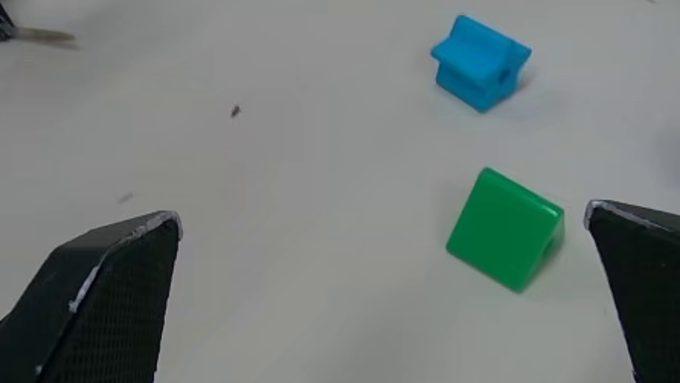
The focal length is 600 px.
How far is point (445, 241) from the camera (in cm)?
20.7
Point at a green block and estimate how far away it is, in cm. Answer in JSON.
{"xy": [508, 228], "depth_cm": 18.6}
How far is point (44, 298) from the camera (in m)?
0.07
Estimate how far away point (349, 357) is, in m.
0.18
